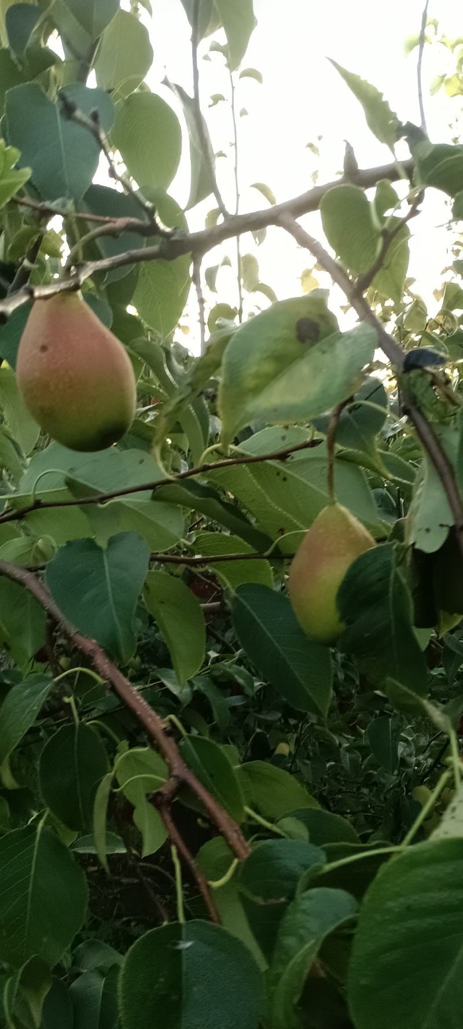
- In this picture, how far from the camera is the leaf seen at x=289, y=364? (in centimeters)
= 36.5
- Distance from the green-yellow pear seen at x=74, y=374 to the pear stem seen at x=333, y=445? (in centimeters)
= 13.2
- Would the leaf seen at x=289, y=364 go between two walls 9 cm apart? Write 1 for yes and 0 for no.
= 1
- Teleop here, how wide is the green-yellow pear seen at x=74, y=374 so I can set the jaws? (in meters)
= 0.056
